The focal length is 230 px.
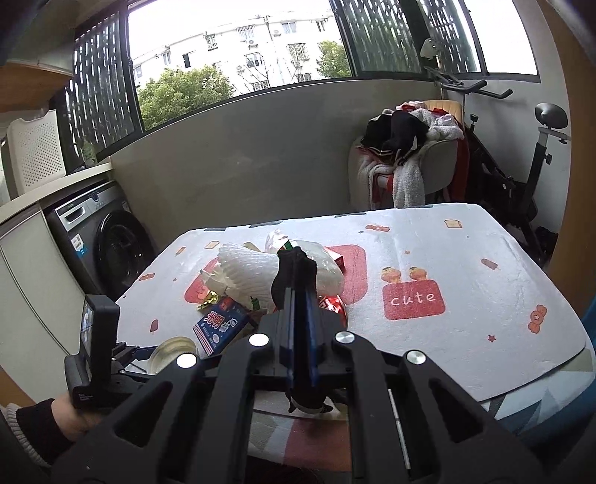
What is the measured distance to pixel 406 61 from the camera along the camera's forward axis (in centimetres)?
127.0

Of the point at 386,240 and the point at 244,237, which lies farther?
the point at 244,237

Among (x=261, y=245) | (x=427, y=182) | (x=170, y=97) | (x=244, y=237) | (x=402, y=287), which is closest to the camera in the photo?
(x=402, y=287)

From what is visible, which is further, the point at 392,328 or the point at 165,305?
the point at 165,305

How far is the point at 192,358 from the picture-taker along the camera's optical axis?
0.212ft

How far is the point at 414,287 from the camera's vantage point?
325 mm

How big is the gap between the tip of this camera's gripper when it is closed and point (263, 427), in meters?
0.191

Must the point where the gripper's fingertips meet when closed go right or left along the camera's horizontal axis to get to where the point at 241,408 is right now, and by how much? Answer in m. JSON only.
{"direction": "left", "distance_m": 0.016}

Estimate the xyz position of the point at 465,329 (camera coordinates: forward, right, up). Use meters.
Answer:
(0.225, 0.221, -0.120)

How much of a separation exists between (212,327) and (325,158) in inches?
47.11

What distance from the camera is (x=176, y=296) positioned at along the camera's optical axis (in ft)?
1.478

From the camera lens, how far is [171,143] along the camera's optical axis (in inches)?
40.27

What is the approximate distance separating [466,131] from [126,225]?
1876mm

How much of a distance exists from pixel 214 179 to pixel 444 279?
1180 millimetres

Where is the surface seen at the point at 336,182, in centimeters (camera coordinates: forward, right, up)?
(136.3, 23.2, 34.5)

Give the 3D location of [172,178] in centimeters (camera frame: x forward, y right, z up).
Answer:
(110.5, -69.6, 33.3)

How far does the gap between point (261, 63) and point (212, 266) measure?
1325mm

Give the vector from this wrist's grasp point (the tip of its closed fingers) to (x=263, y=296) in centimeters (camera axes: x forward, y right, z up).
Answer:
(12.7, -4.0, -3.0)

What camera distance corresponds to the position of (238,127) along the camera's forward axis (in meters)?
1.092

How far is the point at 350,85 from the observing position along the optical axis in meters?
1.120

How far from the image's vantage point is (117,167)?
3.155 feet

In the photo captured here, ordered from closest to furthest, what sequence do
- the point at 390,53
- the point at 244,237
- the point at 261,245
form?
the point at 261,245 < the point at 244,237 < the point at 390,53

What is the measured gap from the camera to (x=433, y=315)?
26.7 centimetres

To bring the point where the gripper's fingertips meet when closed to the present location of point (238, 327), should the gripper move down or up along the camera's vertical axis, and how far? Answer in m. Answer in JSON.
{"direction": "down", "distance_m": 0.074}

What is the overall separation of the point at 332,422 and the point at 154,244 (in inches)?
54.62

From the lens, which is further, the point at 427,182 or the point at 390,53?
the point at 390,53

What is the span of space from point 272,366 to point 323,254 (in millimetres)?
289
